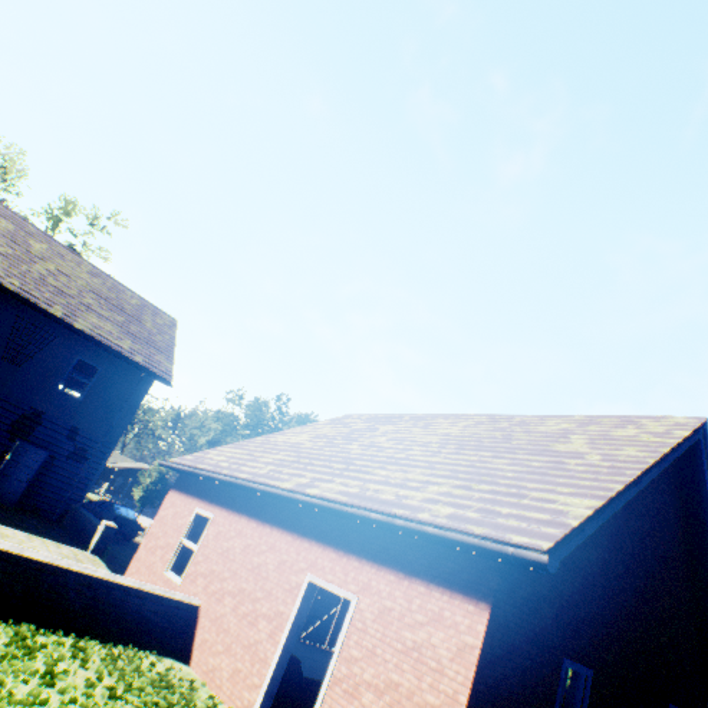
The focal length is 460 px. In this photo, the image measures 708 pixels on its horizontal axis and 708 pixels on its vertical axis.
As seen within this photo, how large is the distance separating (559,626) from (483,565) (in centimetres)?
181

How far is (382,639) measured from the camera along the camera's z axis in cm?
561

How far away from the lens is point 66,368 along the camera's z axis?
18.5 metres

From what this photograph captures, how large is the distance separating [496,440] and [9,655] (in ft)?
28.8

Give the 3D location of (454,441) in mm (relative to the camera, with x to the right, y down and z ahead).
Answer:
(2302, 2064, 10349)

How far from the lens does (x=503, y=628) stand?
5082mm

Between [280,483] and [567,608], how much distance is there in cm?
528

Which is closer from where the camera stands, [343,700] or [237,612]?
[343,700]

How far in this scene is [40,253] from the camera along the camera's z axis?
21.2 metres

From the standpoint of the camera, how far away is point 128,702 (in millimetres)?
5400

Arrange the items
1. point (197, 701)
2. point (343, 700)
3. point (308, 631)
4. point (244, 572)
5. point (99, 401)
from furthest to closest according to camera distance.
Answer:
point (99, 401), point (308, 631), point (244, 572), point (197, 701), point (343, 700)

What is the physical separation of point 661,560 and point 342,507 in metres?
6.71

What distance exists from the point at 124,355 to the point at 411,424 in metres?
13.3

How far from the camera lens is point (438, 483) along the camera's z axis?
7.42 m

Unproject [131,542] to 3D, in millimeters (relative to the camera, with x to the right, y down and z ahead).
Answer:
(-12439, 10663, 25036)

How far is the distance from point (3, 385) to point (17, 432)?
1.84 metres

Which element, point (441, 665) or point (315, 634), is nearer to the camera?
point (441, 665)

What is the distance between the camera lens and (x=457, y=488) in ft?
23.0

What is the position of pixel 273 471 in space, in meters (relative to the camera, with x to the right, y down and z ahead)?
(-1.75, 2.64, 9.89)

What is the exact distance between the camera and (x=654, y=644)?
8145mm

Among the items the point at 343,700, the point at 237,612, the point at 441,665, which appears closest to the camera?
the point at 441,665

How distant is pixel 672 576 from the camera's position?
29.8ft

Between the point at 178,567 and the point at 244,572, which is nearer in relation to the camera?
the point at 244,572
